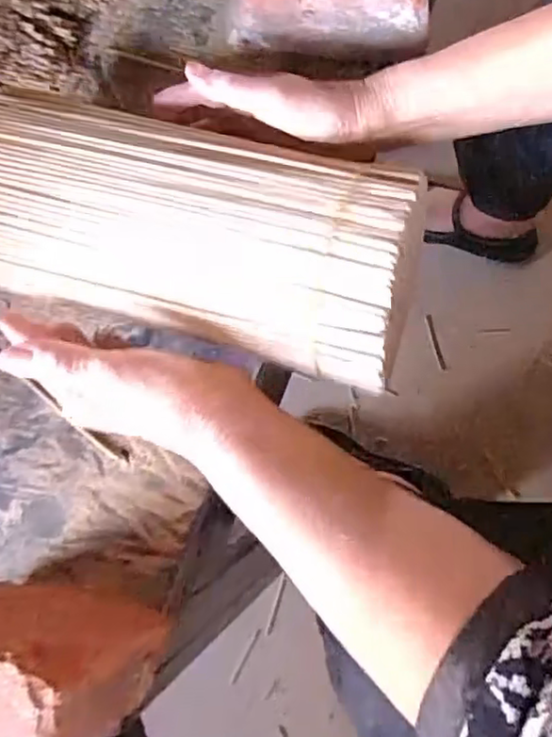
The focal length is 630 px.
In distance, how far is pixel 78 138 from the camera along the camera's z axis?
411mm

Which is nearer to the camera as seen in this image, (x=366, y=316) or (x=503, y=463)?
(x=366, y=316)

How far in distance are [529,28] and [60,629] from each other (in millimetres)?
459

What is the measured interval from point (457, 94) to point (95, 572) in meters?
0.404

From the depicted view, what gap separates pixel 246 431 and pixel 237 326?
2.38 inches

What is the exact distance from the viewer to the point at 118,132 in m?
0.410

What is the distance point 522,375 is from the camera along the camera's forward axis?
859 mm

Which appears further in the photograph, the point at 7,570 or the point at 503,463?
the point at 503,463

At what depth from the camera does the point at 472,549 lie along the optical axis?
367mm

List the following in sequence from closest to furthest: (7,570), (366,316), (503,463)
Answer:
1. (366,316)
2. (7,570)
3. (503,463)

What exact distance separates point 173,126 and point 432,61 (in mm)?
182

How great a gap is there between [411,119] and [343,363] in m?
0.168

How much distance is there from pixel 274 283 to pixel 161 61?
0.974ft

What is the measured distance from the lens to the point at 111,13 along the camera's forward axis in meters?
0.546

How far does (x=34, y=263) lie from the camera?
42.4cm

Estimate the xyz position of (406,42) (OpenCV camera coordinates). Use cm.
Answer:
(10.1, -25.6, 43.8)

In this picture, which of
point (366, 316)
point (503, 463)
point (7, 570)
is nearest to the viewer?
point (366, 316)

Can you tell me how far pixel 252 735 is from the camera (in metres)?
0.890

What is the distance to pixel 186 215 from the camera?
0.373 metres

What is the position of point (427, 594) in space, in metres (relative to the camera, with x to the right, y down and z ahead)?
(0.078, 0.102, 0.341)

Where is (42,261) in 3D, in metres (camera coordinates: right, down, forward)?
(-0.144, -0.075, 0.421)

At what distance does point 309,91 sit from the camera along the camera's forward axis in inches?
14.89
